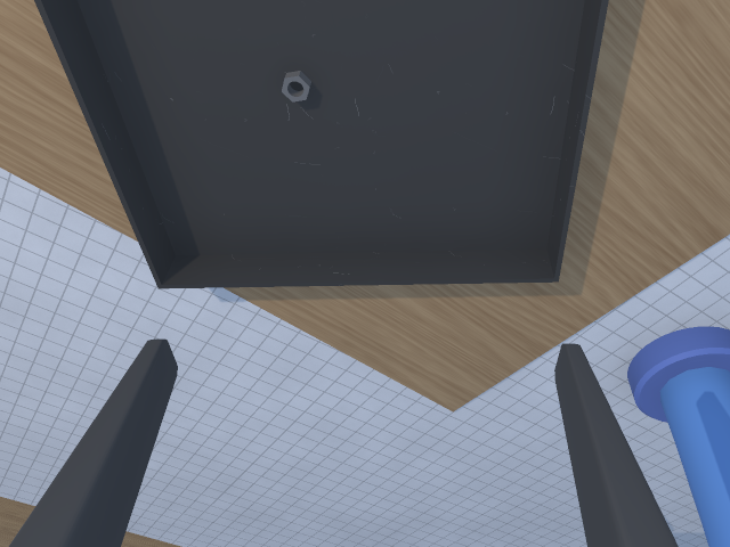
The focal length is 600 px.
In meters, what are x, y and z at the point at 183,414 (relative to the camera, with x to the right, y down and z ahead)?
(-0.154, 0.120, 0.521)

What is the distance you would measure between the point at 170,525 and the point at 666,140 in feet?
2.025

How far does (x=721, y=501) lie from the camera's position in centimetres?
34.0

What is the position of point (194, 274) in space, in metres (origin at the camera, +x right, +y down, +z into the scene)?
(-0.105, 0.000, 0.377)

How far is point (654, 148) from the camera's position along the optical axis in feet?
1.047

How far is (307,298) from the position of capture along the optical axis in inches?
16.32

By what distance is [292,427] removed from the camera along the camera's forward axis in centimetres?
52.6

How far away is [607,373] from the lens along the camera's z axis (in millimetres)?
452

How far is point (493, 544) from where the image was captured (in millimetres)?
656

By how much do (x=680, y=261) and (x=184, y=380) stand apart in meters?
0.378

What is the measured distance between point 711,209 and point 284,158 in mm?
252

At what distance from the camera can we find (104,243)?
0.398 meters

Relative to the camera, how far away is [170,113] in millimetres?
325

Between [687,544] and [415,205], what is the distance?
54.7 cm
